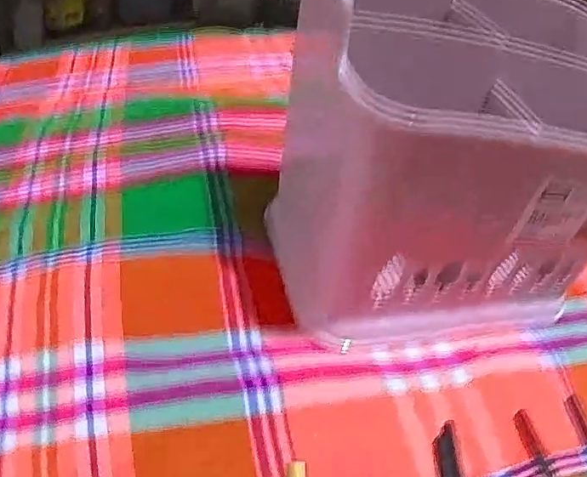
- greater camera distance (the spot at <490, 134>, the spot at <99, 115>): the spot at <99, 115>
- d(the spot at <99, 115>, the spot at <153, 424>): 222 mm
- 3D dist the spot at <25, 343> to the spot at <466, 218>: 177 mm
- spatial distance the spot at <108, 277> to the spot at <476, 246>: 154 mm
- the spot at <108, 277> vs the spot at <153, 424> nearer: the spot at <153, 424>
